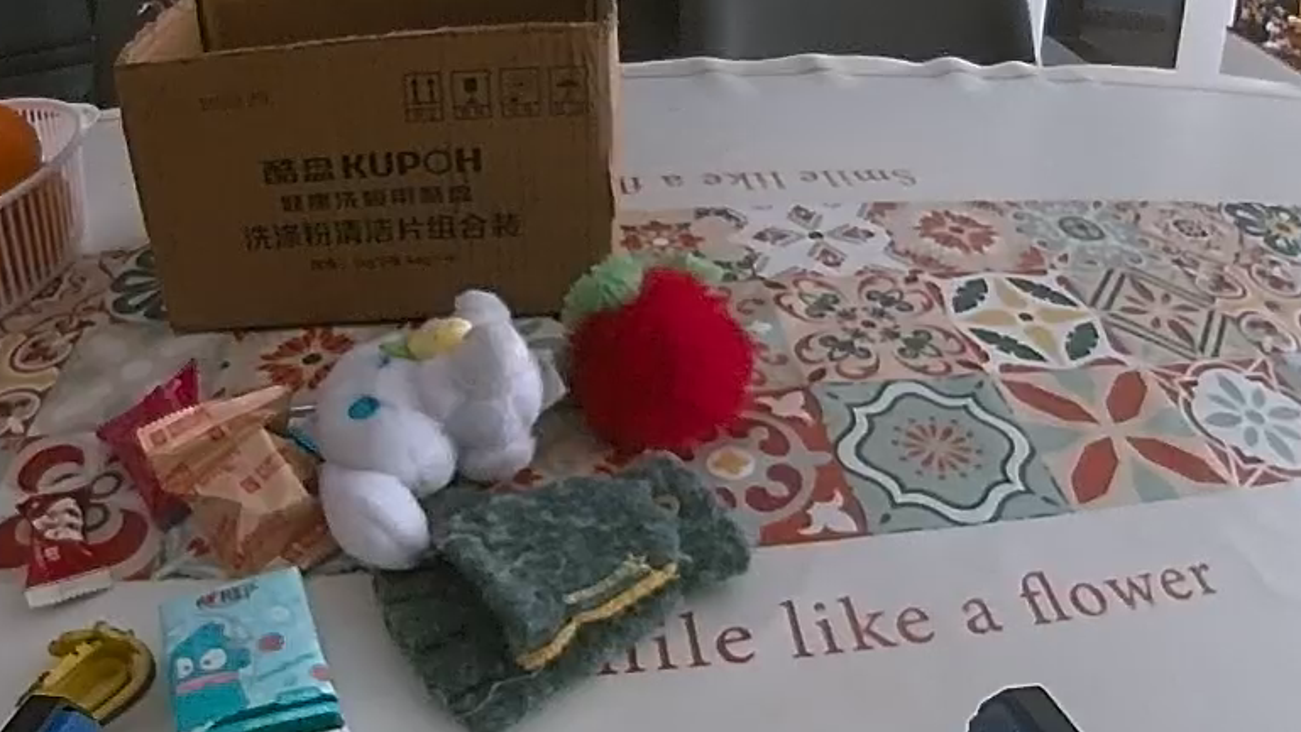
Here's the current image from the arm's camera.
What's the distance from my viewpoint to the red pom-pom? 40.7 cm
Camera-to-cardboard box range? 45.9 cm
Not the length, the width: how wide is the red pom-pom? 7.4 cm
